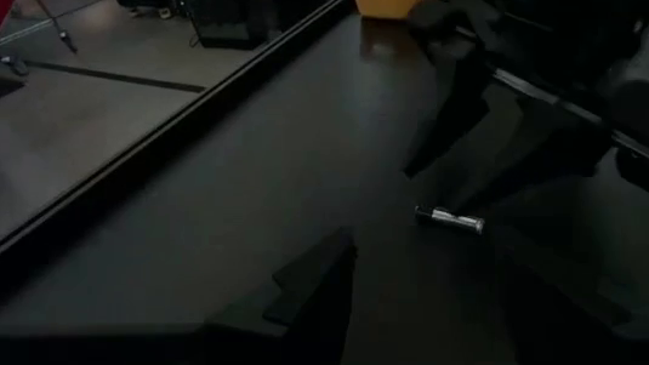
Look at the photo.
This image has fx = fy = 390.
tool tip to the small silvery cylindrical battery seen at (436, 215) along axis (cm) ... 13.7
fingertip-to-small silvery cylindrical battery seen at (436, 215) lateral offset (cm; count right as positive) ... 2.5
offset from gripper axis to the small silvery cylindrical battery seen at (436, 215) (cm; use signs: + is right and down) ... (2.5, 5.7)
